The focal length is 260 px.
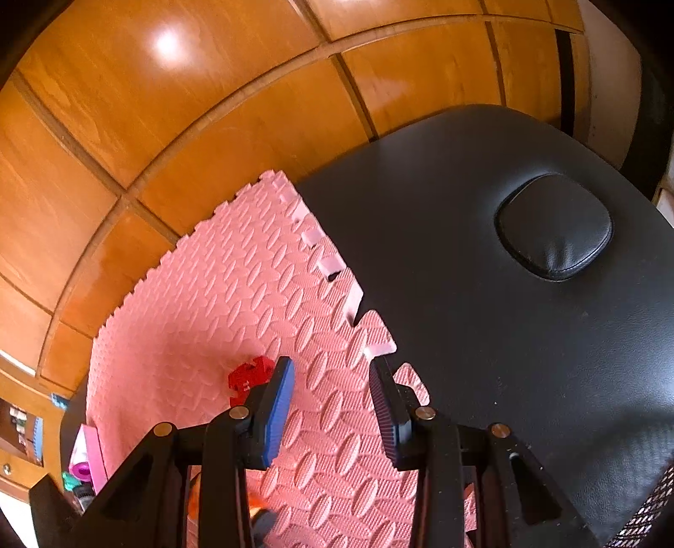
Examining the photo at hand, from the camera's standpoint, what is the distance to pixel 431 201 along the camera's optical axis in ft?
0.716

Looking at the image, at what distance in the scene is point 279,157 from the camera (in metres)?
0.362

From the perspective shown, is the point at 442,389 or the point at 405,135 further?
the point at 405,135

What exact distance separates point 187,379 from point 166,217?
27.8cm

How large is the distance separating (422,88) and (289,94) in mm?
237

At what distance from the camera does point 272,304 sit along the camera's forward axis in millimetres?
225

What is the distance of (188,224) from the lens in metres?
0.380

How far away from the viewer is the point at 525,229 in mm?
186

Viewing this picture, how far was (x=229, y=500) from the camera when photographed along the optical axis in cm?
4.1

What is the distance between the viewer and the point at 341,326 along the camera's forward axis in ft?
0.613

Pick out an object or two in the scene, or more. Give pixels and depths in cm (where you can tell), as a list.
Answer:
- mat [236, 295]: 25.1 cm
- black padded table [485, 316]: 15.5 cm
- round cushion inset [554, 232]

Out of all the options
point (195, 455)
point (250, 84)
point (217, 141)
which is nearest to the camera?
point (195, 455)

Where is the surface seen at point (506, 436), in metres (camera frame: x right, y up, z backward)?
(0.057, -0.046, -0.061)

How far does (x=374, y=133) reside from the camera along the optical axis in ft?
1.246

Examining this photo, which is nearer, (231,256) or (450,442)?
(450,442)

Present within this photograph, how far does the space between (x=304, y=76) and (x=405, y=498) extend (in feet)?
1.543

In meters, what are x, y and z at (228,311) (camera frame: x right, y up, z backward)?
(-0.104, -0.017, -0.245)

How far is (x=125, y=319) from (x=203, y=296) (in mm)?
241
